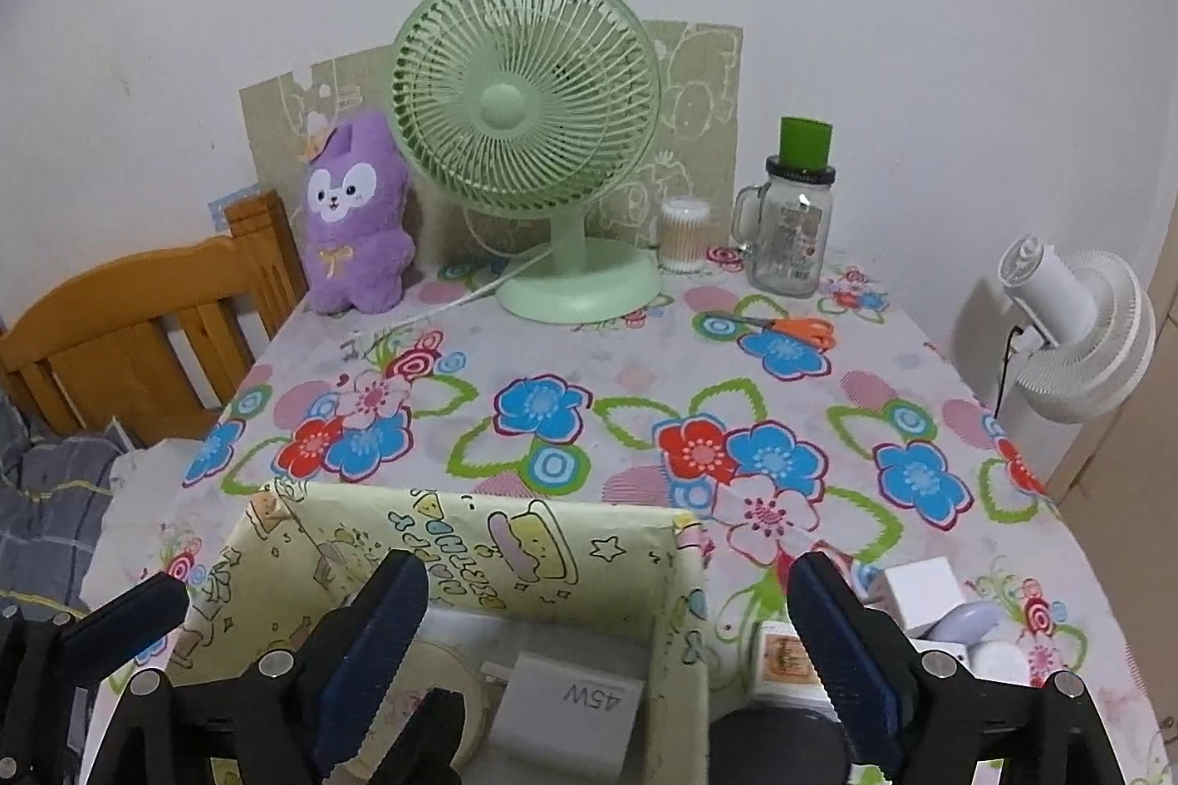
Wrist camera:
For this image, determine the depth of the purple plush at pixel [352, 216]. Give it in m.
around 0.450 m
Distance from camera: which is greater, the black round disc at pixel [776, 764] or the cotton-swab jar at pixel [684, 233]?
the cotton-swab jar
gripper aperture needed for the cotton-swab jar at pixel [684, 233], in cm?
around 5.6 cm
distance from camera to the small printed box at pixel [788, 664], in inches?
around 8.1 in
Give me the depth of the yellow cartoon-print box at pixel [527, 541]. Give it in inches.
around 7.7 in
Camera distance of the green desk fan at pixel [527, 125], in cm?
around 31.5 cm
